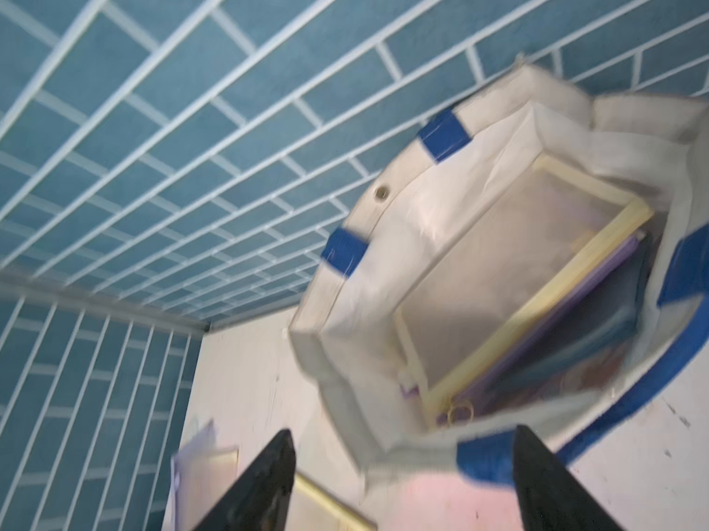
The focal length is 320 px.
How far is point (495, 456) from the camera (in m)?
0.167
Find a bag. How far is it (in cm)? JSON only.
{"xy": [359, 308], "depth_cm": 32.2}
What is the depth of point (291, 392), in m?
0.552
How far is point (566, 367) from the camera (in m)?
0.227
